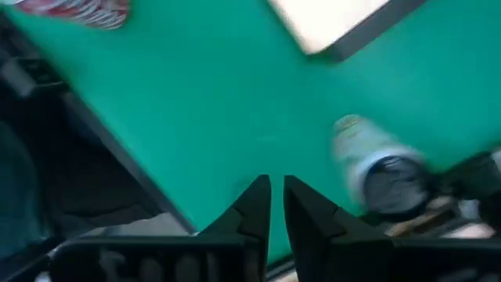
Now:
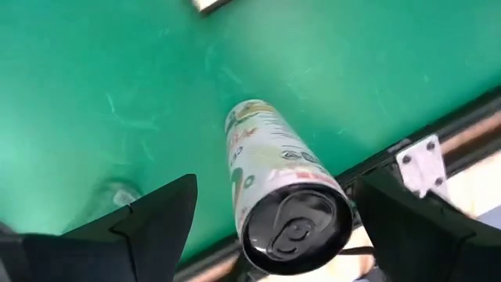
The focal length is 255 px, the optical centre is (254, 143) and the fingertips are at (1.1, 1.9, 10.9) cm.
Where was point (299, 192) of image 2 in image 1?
[391, 164]
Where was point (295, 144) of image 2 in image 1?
[385, 137]
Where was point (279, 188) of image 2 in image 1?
[377, 161]
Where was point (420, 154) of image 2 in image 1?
out of view
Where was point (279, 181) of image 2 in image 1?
[375, 157]
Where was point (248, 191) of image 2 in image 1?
[356, 166]
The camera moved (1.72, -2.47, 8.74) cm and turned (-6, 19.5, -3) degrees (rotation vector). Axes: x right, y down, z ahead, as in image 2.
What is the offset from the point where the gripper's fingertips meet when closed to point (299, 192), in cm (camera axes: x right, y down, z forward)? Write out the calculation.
Match in image 1: (391, 164)
Lens distortion: small
Without the rotation = (391, 164) rotated by (6, -19.5, 3) degrees = (292, 140)
Disparity in y = 140 - 192 = -52 px
Pixels from centre = 140 - 143 = -3 px
Depth = (focal length * move down - pixels from centre * move ahead) / disparity = (255 * (-2.47) - (-3) * 8.74) / (-52) = (-629.85 - (-26.22)) / (-52) = -603.63 / (-52) = 11.6 cm
Right of the camera = (x - centre x) * depth / focal length = (299 - 254) * 11.6 / 255 = 2.0 cm
Down from the camera = (y - centre y) * depth / focal length = (192 - 143) * 11.6 / 255 = 2.2 cm
Offset = (right, down, depth) - fingertips = (2.0, 2.2, 11.6) - (1.1, 1.9, 10.9) = (0.9, 0.3, 0.7) cm
Is that point where the fingertips would close? maybe
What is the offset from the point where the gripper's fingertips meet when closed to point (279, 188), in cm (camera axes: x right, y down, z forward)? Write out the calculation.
Match in image 1: (377, 161)
Lens distortion: small
Without the rotation = (377, 161) rotated by (6, -19.5, 3) degrees = (281, 137)
Disparity in y = 137 - 188 = -51 px
Pixels from centre = 137 - 143 = -6 px
Depth = (focal length * move down - pixels from centre * move ahead) / disparity = (255 * (-2.47) - (-6) * 8.74) / (-51) = (-629.85 - (-52.44)) / (-51) = -577.41 / (-51) = 11.3 cm
Right of the camera = (x - centre x) * depth / focal length = (279 - 254) * 11.3 / 255 = 1.1 cm
Down from the camera = (y - centre y) * depth / focal length = (188 - 143) * 11.3 / 255 = 2.0 cm
Offset = (right, down, depth) - fingertips = (1.1, 2.0, 11.3) - (1.1, 1.9, 10.9) = (0.0, 0.1, 0.4) cm
Is that point where the fingertips would close? yes
